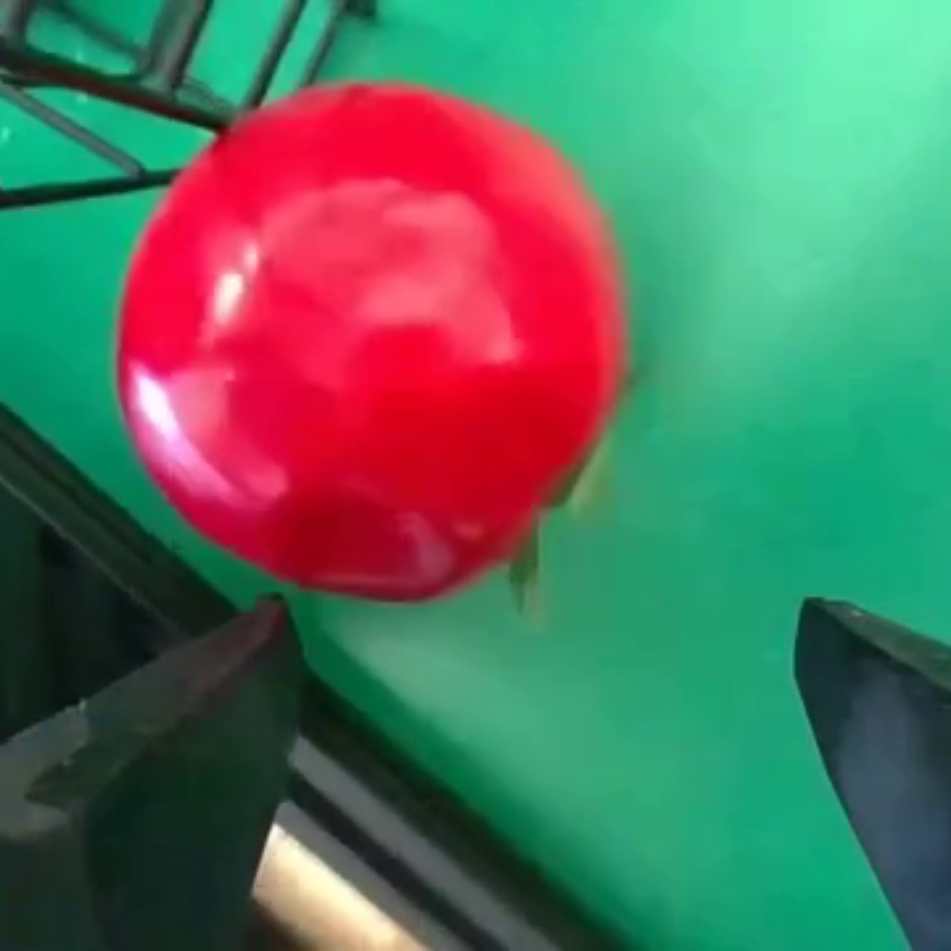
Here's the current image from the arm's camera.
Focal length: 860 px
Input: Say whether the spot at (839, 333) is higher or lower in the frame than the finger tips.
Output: higher
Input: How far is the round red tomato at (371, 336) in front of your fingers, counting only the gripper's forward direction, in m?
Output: 0.009
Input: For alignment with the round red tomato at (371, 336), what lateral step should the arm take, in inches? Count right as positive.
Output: -0.9
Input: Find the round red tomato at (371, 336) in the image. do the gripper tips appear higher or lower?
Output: lower
